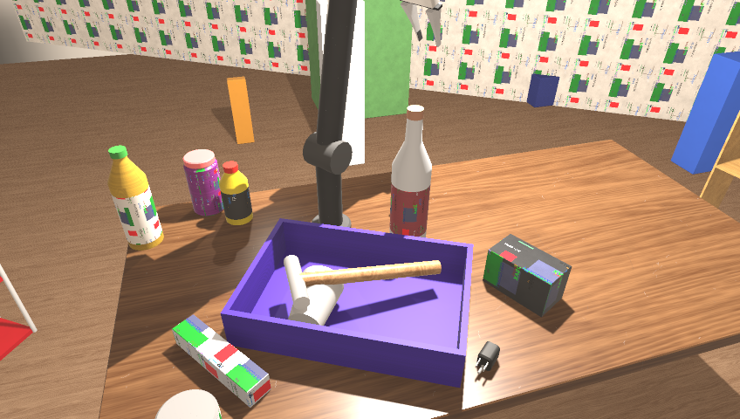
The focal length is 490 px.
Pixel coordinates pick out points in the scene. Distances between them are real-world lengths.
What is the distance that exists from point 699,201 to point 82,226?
251.5 cm

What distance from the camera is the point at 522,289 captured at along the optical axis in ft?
2.861

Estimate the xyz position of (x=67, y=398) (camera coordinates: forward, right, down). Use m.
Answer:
(1.626, -1.001, 0.625)

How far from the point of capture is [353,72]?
2589 mm

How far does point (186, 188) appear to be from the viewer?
2692mm

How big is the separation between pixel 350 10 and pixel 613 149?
0.931 metres

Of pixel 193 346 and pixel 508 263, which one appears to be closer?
pixel 193 346

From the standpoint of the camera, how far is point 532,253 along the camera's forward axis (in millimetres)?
887

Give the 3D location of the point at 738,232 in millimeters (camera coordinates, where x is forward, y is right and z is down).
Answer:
(1070, 803, 50)

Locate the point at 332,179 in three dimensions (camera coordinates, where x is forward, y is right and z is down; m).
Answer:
(0.950, -0.072, -0.058)

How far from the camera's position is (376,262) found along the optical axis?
3.198 ft

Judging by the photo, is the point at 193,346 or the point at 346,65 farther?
the point at 346,65

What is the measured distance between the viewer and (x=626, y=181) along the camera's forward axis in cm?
124.4

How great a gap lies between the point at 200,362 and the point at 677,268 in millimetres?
908

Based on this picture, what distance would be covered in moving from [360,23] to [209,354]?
2069 mm

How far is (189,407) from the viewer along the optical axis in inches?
26.73

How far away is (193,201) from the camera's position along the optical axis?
3.576 feet

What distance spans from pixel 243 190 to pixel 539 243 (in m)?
0.636

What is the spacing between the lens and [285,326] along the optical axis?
75.2cm

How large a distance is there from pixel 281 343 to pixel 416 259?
1.015 feet

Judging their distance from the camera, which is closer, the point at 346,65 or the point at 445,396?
the point at 445,396
